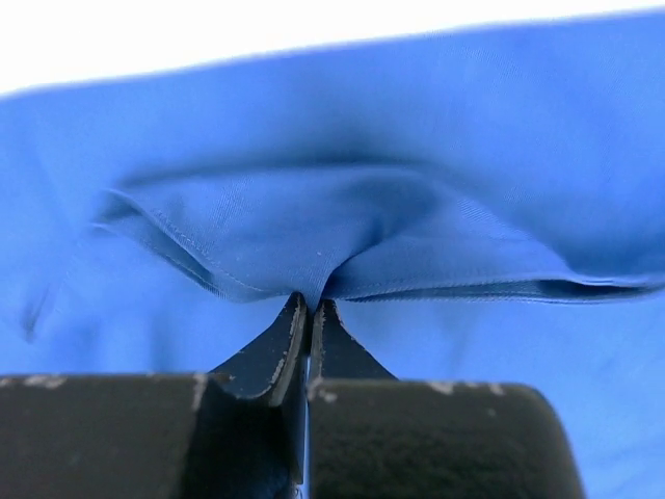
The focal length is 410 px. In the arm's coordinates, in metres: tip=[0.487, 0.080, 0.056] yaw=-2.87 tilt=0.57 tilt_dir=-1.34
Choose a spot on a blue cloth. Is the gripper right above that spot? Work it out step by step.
Blue cloth: pixel (479, 168)
Where the gripper would land: (318, 265)
Offset right in the picture: about 0.066 m
Offset up in the picture: about 0.044 m
Picture right, in the arm's axes = (cos(yaw), sin(yaw)) = (cos(-2.87), sin(-2.87)) = (-0.963, -0.268)
Picture up, in the arm's axes = (-sin(yaw), cos(yaw)) = (0.268, -0.963)
Move = offset right * picture right + offset up * picture up = 0.066 * (-0.963, -0.268) + 0.044 * (0.268, -0.963) = (-0.052, -0.060) m
New position = tip + move = (0.487, 0.080) + (-0.052, -0.060) = (0.435, 0.020) m
Distance to move = sqrt((-0.052)^2 + (-0.060)^2) = 0.079 m
Lined up (within 0.02 m)? 0.079 >= 0.02, so no
